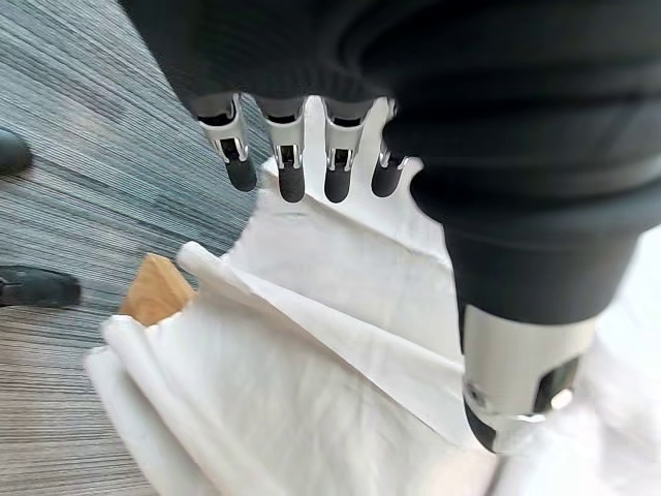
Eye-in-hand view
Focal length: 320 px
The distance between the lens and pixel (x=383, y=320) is 26 cm.
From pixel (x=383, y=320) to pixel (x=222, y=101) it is 20 cm.
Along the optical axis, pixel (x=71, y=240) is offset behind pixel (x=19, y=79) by 10 cm.
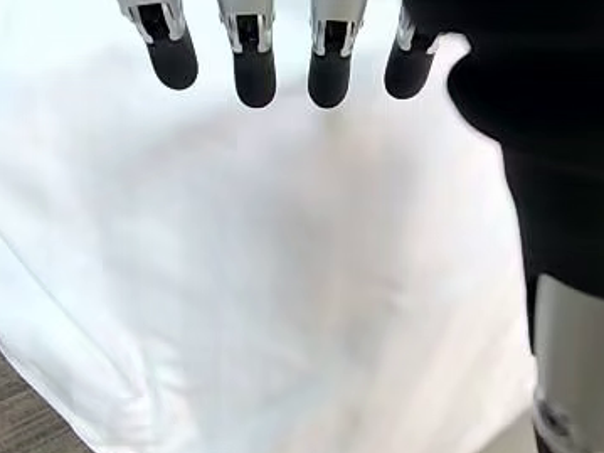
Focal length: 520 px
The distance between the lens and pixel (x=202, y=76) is 25 cm.
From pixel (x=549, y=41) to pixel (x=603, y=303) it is 3 cm.
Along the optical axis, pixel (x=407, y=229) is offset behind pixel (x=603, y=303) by 19 cm.
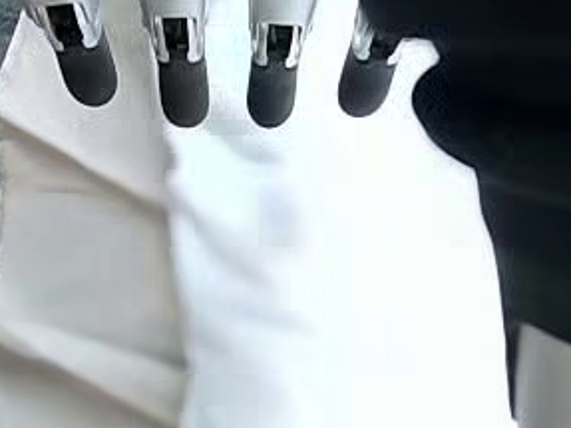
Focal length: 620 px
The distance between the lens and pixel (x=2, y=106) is 39 cm.
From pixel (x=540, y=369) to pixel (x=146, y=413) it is 28 cm.
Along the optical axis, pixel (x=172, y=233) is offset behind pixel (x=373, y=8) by 26 cm.
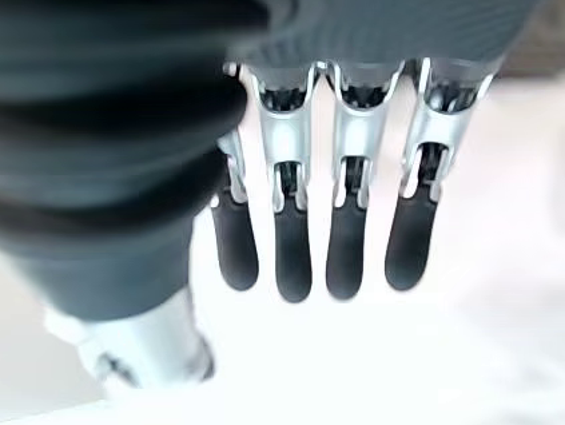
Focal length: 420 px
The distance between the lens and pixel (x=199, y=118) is 7 cm.
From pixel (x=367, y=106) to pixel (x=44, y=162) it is 9 cm.
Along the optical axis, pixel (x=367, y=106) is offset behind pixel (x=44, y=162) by 6 cm.
